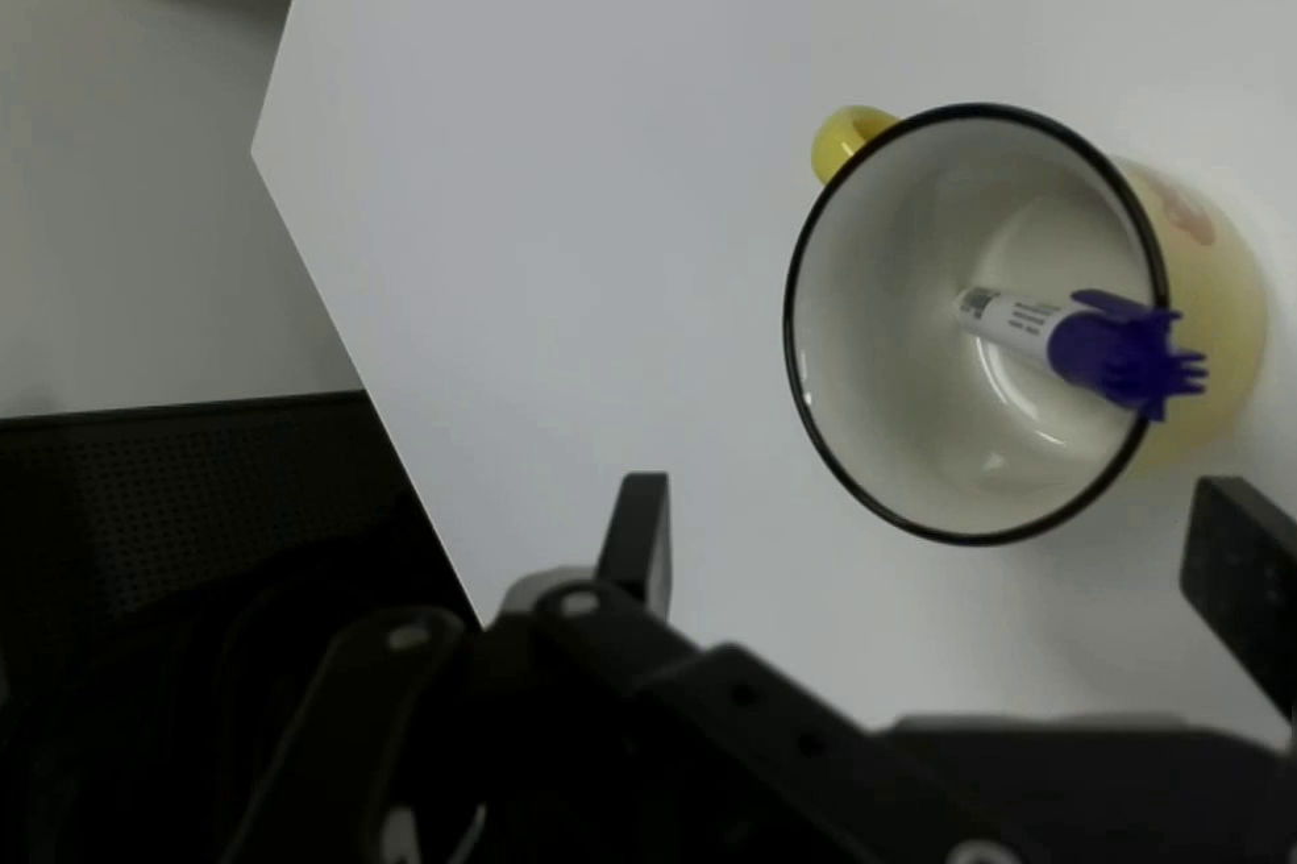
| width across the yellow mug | 121 millimeters |
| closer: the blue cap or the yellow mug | the blue cap |
